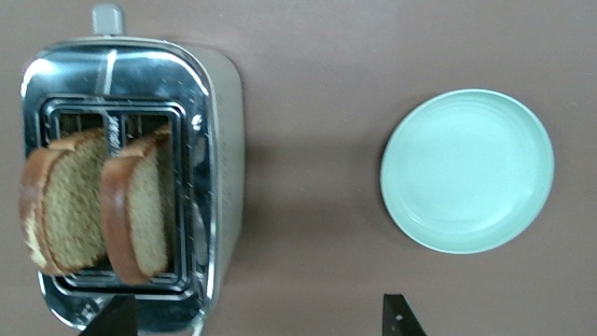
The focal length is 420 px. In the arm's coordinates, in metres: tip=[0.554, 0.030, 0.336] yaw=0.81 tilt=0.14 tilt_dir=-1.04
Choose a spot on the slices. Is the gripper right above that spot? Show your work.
Slices: pixel (102, 206)
Going straight down, the gripper lands at: (290, 132)
Offset right in the picture ≈ -0.120 m
Offset up in the picture ≈ -0.004 m
Picture right, in the arm's axes = (cos(yaw), sin(yaw)) = (cos(0.81), sin(0.81)) = (0.689, 0.724)
Picture up, in the arm's axes = (-sin(yaw), cos(yaw)) = (-0.724, 0.689)
Move = offset right × picture right + offset up × picture up = -0.120 × (0.689, 0.724) + (-0.004) × (-0.724, 0.689) = (-0.080, -0.090) m
New position = tip + move = (0.554, 0.030) + (-0.080, -0.090) = (0.474, -0.060) m
Length of the move = √((-0.080)² + (-0.090)²) = 0.120 m
Lined up (within 0.02 m)? 0.120 ≥ 0.02, so no
